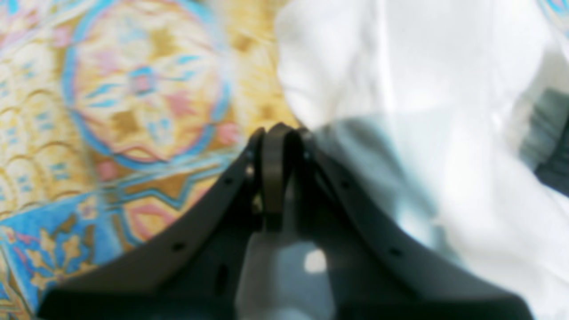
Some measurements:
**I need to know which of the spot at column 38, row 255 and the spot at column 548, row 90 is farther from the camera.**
The spot at column 38, row 255

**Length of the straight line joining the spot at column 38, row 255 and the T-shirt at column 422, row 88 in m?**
0.224 meters

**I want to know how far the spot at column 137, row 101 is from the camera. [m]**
0.119 meters

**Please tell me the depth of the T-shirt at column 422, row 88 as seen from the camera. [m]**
0.099 meters

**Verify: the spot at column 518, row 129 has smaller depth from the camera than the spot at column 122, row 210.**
Yes

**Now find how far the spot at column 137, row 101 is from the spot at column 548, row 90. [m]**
0.187 meters

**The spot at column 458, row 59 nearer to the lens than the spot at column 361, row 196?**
No

